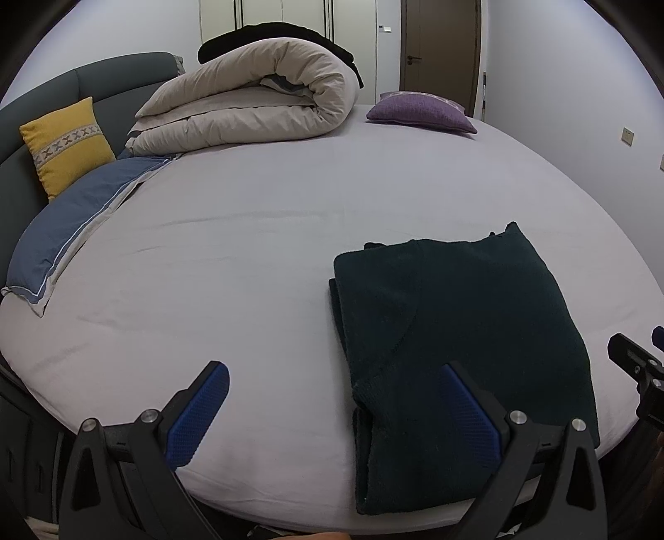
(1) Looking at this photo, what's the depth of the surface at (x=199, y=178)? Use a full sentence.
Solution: Looking through the camera, the surface at (x=199, y=178) is about 524 mm away.
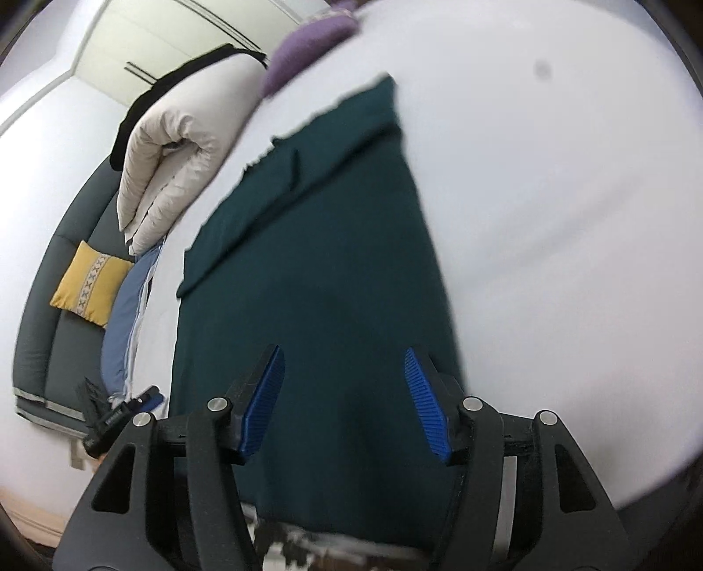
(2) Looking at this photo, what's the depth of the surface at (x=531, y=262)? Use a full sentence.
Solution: Looking through the camera, the surface at (x=531, y=262) is about 140 mm away.
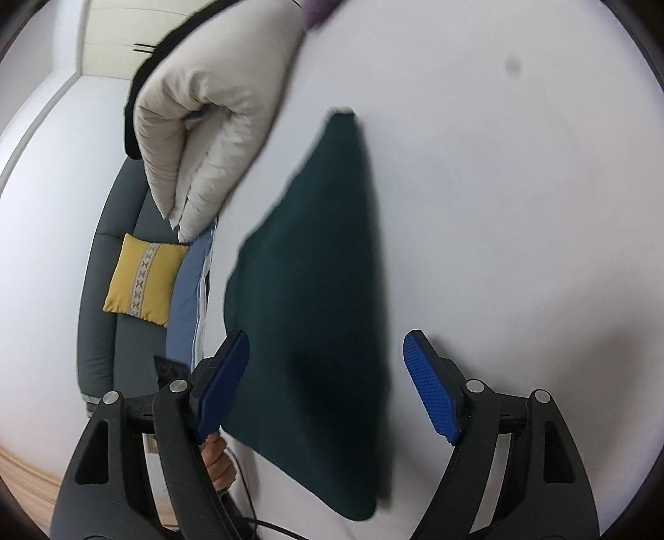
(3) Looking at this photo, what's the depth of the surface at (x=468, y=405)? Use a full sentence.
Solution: Looking through the camera, the surface at (x=468, y=405) is about 71 mm away.
